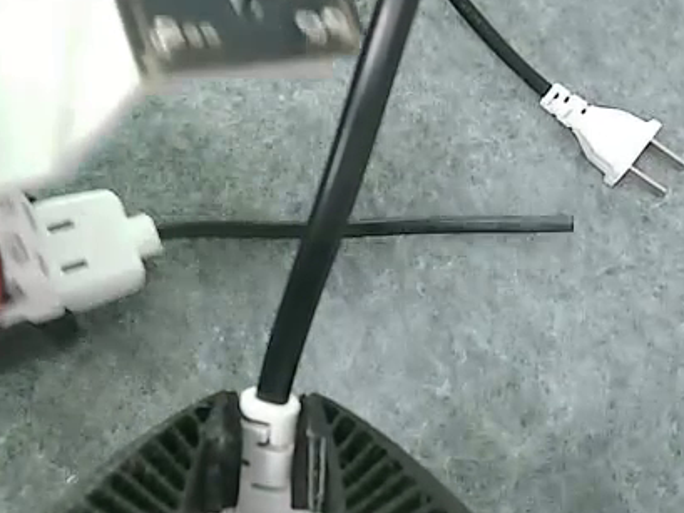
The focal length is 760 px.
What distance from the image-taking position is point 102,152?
0.242 m

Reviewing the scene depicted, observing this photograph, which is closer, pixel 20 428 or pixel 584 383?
pixel 20 428

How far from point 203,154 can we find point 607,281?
0.143m

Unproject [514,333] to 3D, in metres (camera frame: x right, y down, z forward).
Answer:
(0.057, 0.025, 0.253)

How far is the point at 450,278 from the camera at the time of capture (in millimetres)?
253

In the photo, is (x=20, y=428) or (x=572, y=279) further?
(x=572, y=279)

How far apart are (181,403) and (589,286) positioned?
141 mm

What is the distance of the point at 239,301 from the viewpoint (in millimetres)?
238

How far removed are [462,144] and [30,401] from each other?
163mm

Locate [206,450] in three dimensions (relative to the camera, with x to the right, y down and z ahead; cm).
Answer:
(-2.1, 3.1, 11.7)

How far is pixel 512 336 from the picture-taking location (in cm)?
25.2

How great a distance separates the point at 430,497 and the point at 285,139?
0.558 ft

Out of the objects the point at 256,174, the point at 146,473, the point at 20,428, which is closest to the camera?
the point at 146,473

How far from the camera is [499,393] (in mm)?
247

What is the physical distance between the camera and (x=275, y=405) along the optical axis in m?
0.131

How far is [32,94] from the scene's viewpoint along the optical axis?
123mm

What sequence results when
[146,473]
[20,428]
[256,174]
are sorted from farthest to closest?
1. [256,174]
2. [20,428]
3. [146,473]

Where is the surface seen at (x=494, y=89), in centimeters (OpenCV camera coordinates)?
(5.3, -5.9, 27.4)

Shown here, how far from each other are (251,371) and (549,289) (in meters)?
0.104

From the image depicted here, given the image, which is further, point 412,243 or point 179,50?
point 412,243

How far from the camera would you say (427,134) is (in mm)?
265

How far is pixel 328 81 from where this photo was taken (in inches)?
10.31

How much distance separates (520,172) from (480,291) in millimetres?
46
